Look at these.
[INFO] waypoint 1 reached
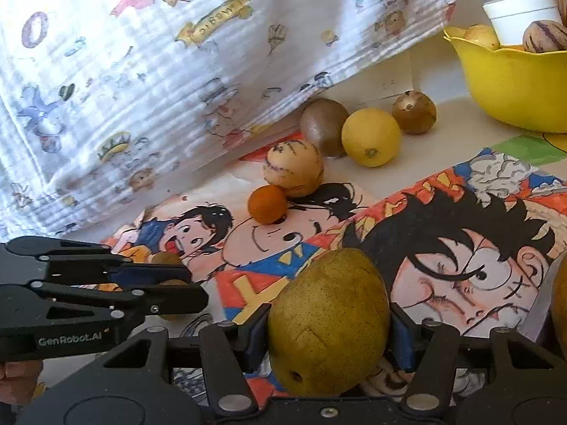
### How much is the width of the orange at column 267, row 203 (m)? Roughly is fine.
0.03 metres.

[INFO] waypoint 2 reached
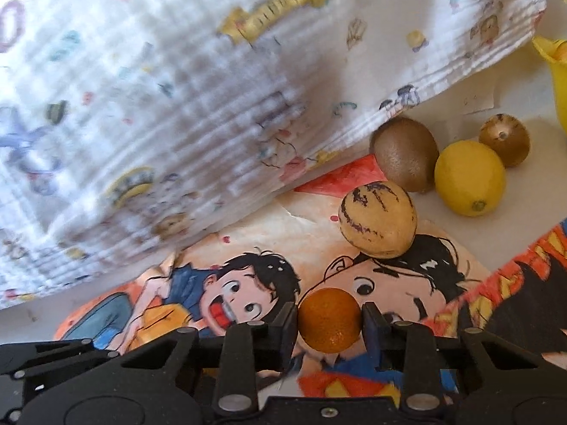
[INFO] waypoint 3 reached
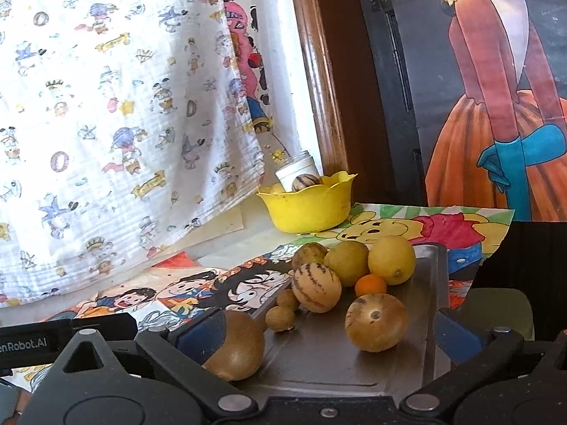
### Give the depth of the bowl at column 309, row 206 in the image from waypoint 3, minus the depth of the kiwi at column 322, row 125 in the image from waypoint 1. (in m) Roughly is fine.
0.29 metres.

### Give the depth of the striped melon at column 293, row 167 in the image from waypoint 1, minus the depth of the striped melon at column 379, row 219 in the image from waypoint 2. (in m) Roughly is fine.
0.06 metres.

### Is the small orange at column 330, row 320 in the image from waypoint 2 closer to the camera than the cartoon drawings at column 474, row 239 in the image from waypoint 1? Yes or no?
Yes.

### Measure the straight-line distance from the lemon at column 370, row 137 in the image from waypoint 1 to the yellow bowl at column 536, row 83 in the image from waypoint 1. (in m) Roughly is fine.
0.16 metres.

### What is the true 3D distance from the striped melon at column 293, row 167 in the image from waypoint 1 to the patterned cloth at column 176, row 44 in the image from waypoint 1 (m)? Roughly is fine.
0.15 metres.

